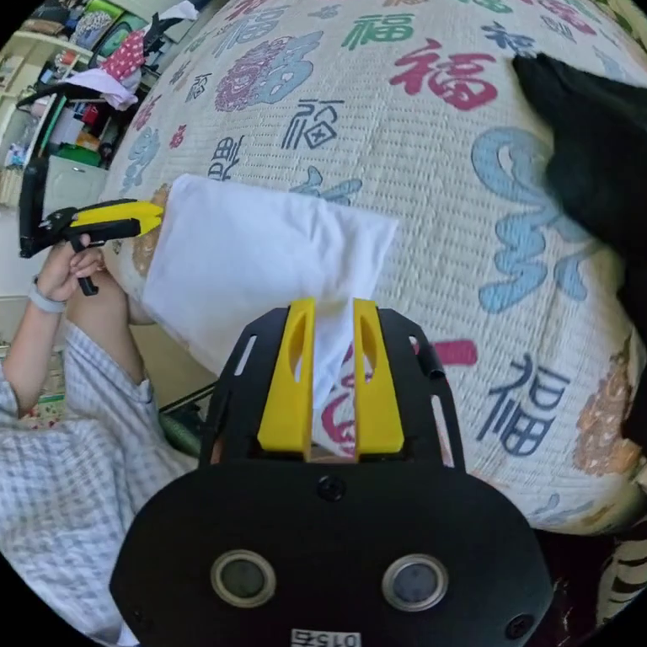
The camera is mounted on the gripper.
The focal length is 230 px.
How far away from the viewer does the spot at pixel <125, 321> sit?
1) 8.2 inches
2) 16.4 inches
2
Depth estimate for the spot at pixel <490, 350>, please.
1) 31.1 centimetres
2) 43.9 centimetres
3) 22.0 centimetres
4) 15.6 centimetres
4
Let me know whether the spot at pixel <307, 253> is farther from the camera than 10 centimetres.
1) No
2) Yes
2
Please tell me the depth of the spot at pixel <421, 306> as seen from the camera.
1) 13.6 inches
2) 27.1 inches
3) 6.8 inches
3
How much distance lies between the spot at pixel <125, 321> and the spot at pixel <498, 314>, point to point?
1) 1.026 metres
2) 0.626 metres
2
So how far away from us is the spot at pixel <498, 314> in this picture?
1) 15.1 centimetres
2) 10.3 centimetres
1
